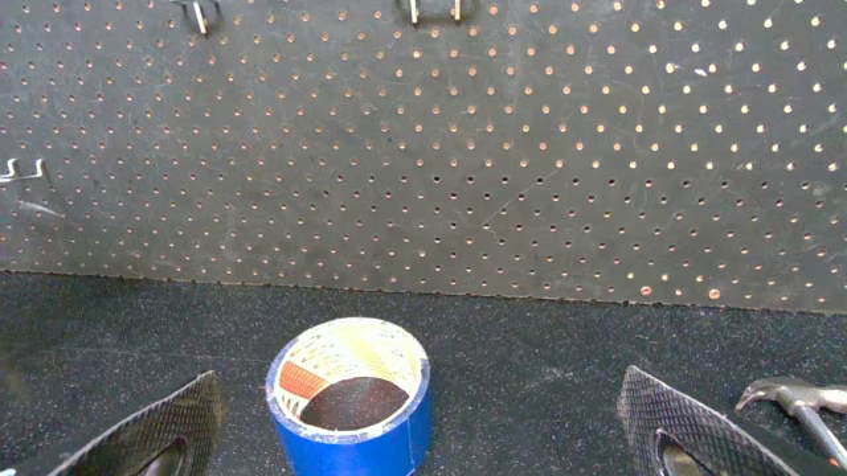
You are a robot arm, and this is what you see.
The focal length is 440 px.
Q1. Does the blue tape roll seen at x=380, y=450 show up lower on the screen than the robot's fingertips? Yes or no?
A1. Yes.

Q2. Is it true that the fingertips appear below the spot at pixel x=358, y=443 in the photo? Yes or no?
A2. No.

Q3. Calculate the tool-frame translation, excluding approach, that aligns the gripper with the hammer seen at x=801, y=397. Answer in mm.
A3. To line the gripper up with the hammer seen at x=801, y=397 in its own frame, it should move 223 mm to the right and 128 mm down.

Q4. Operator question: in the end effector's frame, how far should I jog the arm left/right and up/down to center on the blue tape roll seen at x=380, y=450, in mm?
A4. The gripper should go 21 mm to the left and 116 mm down.

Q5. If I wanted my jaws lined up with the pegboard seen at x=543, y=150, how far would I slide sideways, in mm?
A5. Something like 82 mm to the right.

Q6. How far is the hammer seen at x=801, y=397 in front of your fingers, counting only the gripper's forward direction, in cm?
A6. 11.2 cm.

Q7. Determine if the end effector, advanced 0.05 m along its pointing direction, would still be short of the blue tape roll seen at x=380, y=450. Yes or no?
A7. yes

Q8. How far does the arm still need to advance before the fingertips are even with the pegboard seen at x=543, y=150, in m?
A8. Close to 0.231 m.

